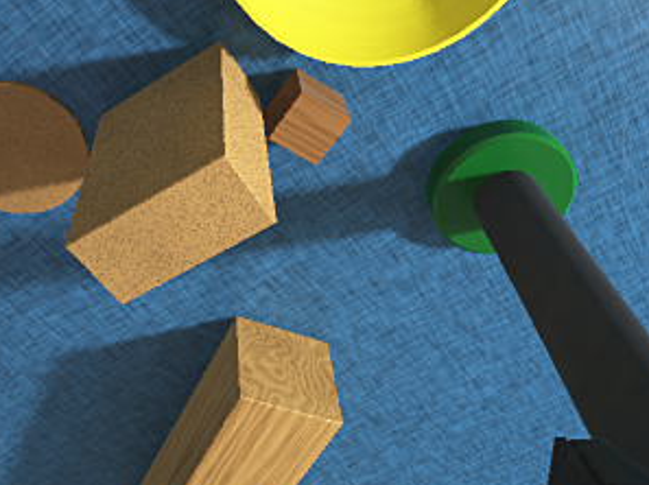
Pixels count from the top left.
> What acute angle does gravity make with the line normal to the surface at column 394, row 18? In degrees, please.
Around 42°
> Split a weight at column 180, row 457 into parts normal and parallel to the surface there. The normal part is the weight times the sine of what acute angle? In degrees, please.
Around 0°
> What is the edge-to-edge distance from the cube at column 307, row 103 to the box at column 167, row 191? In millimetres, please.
Around 8 mm
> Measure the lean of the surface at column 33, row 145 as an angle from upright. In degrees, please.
Around 90°
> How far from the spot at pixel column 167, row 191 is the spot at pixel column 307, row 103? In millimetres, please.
Around 120 mm
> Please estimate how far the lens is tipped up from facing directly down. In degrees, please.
Around 37°
